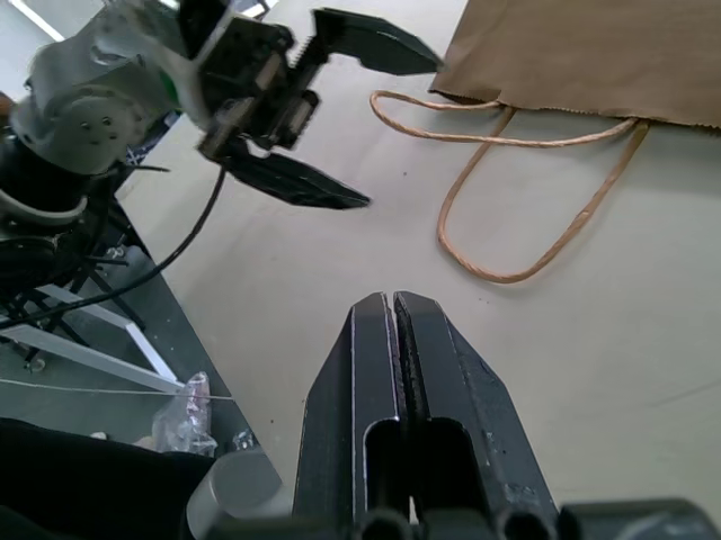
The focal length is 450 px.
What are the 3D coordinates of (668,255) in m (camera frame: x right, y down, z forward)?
(0.112, -0.006, 0.159)

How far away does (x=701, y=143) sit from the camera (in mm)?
173

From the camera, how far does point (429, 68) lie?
0.220m

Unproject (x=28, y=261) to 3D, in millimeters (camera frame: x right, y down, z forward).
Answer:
(-205, -6, 278)

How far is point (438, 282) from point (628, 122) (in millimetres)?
108

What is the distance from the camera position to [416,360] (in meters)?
0.070

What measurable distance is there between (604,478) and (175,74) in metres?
0.253

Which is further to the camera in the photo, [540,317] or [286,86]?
[286,86]

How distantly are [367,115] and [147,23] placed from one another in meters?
0.156

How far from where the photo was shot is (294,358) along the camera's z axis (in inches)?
9.70

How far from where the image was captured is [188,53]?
0.697ft

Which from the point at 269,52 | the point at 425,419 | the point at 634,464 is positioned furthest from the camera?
the point at 269,52

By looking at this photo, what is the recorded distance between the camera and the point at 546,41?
232 millimetres

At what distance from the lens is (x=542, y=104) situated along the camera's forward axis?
0.225 meters

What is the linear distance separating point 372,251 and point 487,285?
7.4cm

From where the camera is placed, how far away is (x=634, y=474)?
0.134 metres

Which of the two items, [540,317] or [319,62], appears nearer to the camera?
[540,317]

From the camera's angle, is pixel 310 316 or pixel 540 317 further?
pixel 310 316

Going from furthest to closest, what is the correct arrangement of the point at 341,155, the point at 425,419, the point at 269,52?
1. the point at 341,155
2. the point at 269,52
3. the point at 425,419

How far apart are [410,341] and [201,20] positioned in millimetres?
203

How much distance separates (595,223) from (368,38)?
0.138 m

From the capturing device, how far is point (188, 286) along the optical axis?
0.354 meters

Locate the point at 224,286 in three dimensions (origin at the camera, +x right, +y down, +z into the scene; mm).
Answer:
(-94, 11, 324)
